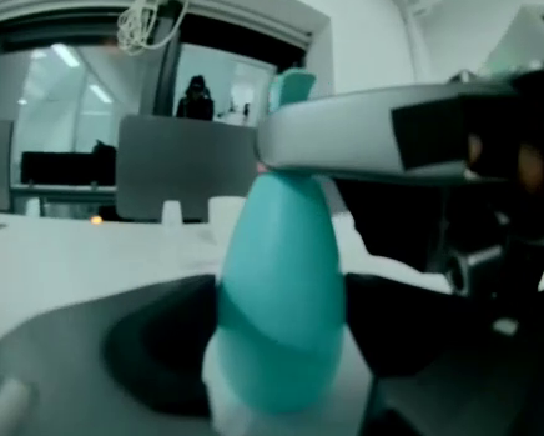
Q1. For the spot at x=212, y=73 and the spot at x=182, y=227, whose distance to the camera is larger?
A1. the spot at x=212, y=73

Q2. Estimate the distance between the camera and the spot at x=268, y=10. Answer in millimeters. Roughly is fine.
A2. 608 millimeters

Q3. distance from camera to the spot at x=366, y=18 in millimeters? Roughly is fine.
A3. 745 millimeters

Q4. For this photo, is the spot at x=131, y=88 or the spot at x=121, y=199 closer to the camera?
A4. the spot at x=121, y=199

